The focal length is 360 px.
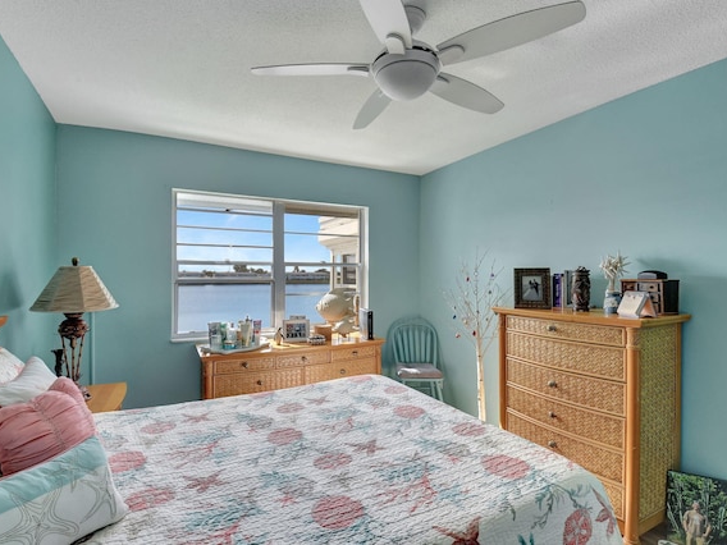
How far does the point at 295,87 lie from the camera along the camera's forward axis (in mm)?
2207

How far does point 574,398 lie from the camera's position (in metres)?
2.23

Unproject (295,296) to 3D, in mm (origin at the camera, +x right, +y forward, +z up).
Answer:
(-714, 3714, -245)

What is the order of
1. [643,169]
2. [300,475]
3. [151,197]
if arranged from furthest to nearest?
[151,197] > [643,169] > [300,475]

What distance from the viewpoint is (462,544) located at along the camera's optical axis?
998 millimetres

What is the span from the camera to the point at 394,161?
3727 millimetres

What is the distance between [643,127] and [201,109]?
2.88 meters

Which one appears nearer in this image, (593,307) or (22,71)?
(22,71)

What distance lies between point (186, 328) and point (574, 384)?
303 centimetres

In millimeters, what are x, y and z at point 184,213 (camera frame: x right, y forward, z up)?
(-1636, 3250, 543)

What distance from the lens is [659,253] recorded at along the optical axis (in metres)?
2.25

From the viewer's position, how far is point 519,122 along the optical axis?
277 centimetres

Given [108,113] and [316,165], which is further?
[316,165]

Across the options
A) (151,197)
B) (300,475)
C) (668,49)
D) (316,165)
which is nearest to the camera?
(300,475)

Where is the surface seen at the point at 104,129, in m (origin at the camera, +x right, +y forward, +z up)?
(-2.07, 2.81, 1.14)

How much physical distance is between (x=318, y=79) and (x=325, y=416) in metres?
1.88

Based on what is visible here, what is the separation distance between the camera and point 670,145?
2206 mm

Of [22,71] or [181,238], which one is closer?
[22,71]

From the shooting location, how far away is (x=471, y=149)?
11.1 feet

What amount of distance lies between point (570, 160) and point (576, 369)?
151 cm

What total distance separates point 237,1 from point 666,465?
322 cm

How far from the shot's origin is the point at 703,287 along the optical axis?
2.08 metres

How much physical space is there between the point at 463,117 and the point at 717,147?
1.41m
